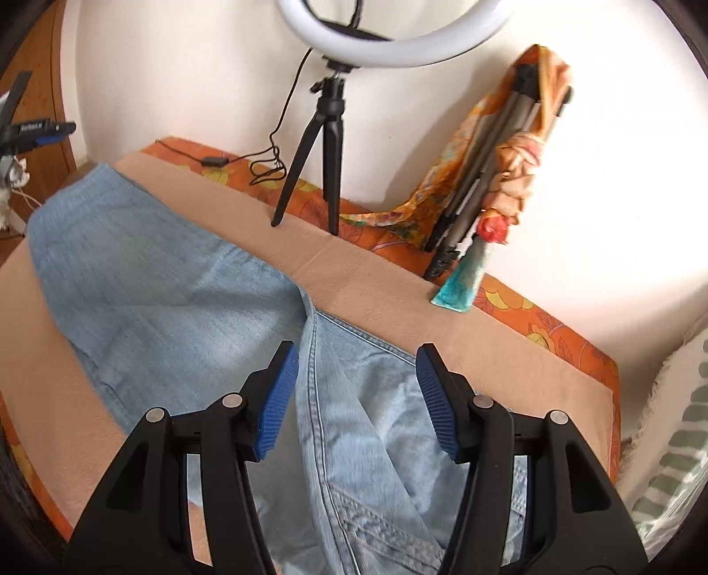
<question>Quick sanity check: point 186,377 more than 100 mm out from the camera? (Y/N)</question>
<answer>Y</answer>
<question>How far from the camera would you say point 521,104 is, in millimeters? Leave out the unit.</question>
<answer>177</answer>
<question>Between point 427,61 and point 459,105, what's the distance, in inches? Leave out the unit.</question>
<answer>4.3</answer>
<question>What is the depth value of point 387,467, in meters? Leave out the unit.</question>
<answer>0.204</answer>
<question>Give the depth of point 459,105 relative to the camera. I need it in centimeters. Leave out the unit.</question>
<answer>25.7</answer>
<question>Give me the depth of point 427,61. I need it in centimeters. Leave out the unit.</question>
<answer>17.0</answer>
